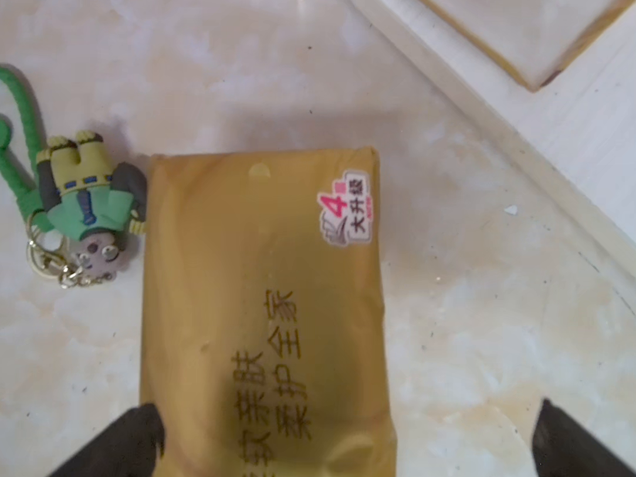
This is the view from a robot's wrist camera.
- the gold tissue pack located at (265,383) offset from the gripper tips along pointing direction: 2.2 cm
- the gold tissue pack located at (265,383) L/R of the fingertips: left
